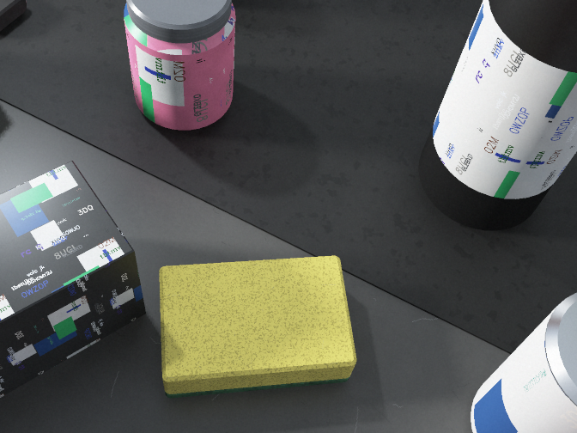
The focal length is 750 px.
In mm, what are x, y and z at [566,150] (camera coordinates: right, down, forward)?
(160, -38, 425)

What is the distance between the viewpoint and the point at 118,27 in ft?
1.83

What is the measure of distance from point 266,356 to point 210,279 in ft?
0.18

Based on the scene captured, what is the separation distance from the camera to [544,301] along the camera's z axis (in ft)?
1.55

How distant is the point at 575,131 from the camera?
0.41m

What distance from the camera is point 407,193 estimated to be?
50.6 cm

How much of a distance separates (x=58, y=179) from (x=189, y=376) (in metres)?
0.12

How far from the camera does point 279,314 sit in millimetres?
420

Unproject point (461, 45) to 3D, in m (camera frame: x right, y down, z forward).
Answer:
(0.136, -0.135, 0.583)

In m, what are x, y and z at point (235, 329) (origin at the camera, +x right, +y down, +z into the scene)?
(-0.029, 0.062, 0.414)

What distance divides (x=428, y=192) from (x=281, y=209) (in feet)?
0.33

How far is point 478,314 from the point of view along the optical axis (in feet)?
1.52

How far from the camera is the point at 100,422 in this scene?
0.41 meters

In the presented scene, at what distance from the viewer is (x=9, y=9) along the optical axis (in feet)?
1.77

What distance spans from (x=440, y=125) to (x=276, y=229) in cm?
12.3

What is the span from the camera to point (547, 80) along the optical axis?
1.221 feet

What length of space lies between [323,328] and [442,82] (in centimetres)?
23.8
